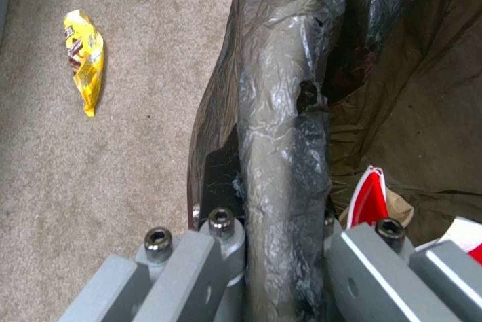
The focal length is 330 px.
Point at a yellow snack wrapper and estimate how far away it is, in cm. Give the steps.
Location: (84, 59)
Endpoints: (71, 66), (104, 59)
Apparent span = sqrt((104 - 71)^2 + (66 - 59)^2) = 34 px
True span ≈ 6.8 cm
Distance = focal length * true span / apparent span = 330 * 6.8 / 34 = 66.0 cm
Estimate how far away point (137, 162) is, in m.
0.556
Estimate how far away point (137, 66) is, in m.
0.648
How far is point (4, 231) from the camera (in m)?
0.524
